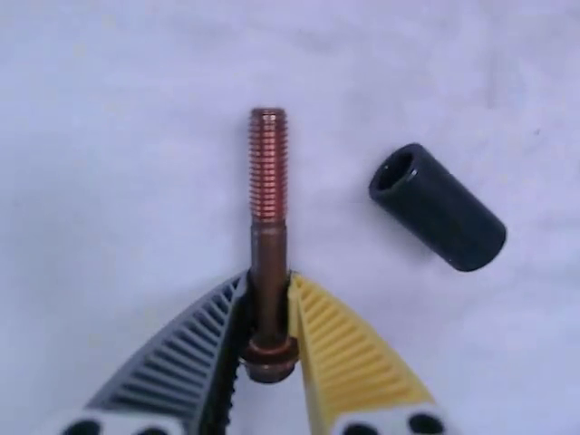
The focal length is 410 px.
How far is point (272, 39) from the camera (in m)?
0.10
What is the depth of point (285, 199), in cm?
11.6
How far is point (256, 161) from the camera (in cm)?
10.9
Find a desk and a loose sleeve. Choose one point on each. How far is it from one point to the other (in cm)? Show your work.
Desk: pixel (110, 136), depth: about 11.0 cm
Loose sleeve: pixel (437, 208), depth: about 10.9 cm
Gap in the image plane: about 9.0 cm
Depth gap = 11.0 - 10.9 = 0.1 cm
Distance = sqrt(gap in the image plane^2 + depth gap^2) = sqrt(9.0^2 + 0.1^2) = 9.0 cm
